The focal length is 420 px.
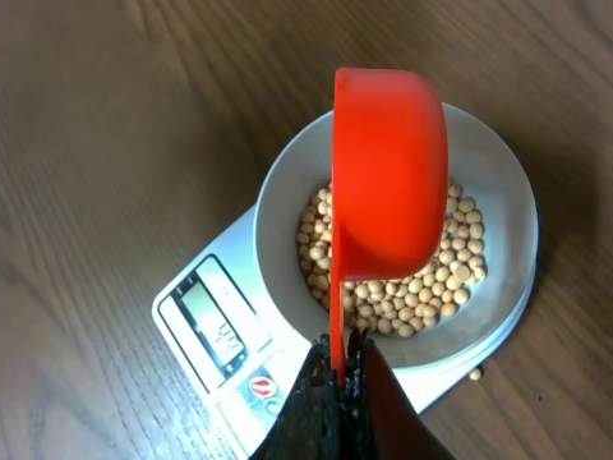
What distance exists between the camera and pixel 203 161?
305 mm

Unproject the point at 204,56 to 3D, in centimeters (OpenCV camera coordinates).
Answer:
(-7.8, -13.4, 32.4)

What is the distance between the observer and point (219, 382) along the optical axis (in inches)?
9.86

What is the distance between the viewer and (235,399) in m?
0.245

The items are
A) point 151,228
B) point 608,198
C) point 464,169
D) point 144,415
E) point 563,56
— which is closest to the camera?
point 464,169

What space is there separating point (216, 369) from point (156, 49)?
254 mm

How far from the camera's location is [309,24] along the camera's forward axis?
0.304 m

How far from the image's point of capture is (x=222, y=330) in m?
0.254

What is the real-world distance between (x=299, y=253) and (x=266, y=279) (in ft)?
0.109

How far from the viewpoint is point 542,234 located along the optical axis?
231 mm

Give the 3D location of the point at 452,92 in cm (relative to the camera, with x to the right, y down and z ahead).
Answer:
(9.5, -8.9, 26.3)

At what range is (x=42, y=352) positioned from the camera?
1.014 feet

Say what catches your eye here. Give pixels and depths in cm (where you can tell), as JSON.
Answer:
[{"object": "bowl", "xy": [501, 166], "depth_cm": 16.9}, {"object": "red scoop", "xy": [387, 173]}, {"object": "scale", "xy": [207, 326], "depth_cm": 25.8}]

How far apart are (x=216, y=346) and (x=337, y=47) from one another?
0.716ft

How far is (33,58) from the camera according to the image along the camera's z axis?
0.374 meters

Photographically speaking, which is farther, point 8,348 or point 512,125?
point 8,348

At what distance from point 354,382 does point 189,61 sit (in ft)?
1.028

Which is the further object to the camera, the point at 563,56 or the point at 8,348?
the point at 8,348
